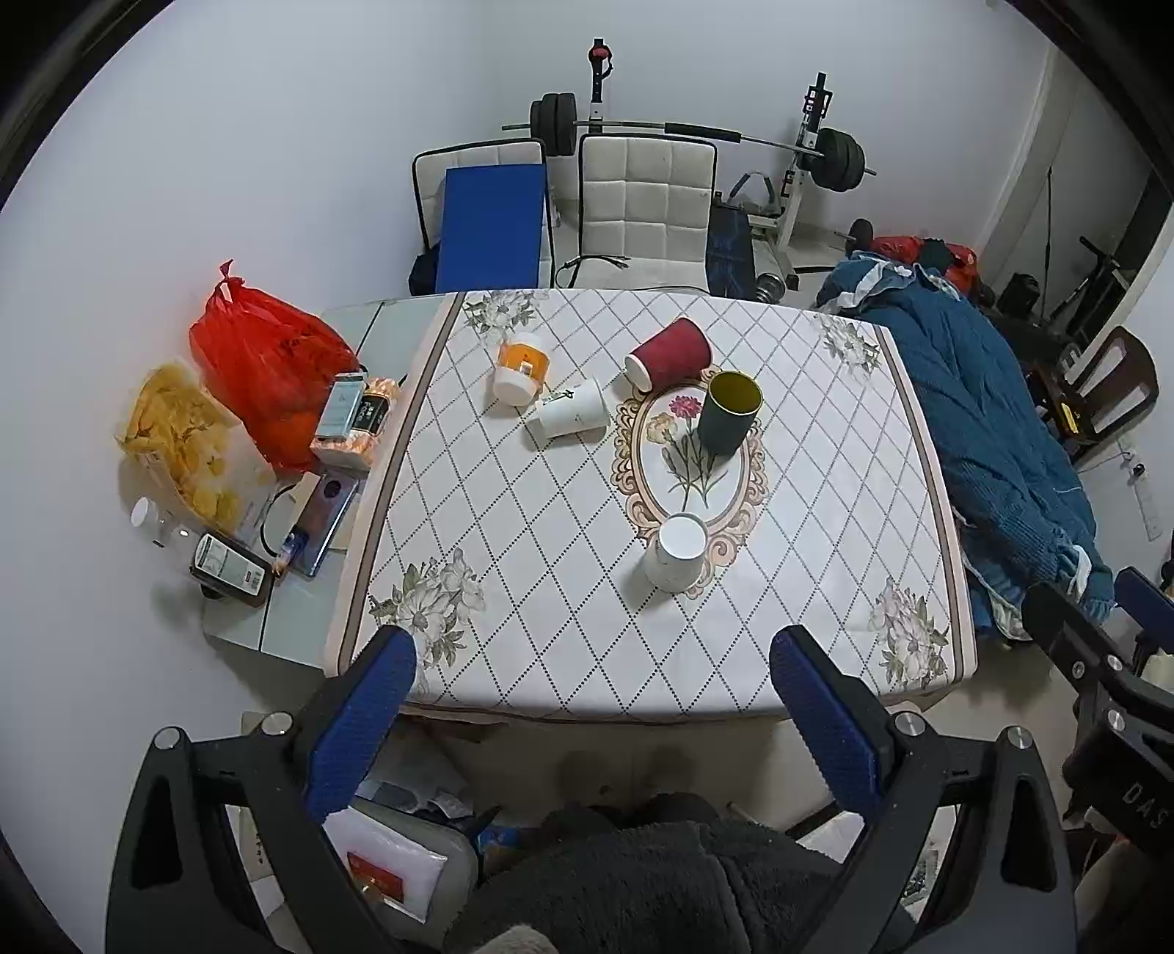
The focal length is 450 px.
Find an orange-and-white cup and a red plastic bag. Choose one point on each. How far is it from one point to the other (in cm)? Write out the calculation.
Orange-and-white cup: pixel (523, 359), depth ≈ 59.9 cm
Red plastic bag: pixel (271, 359), depth ≈ 50.9 cm
Gap across the image ≈ 36.8 cm
Depth gap = 59.9 - 50.9 = 9.0 cm
Total distance = √(gap across the image² + depth gap²) = √(36.8² + 9.0²) = 37.9 cm
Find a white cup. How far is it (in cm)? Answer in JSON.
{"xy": [674, 558], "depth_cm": 44.8}
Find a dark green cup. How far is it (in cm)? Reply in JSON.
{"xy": [731, 405], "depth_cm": 55.5}
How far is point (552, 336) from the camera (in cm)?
70.9
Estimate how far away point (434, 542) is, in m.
0.550
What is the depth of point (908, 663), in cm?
45.9
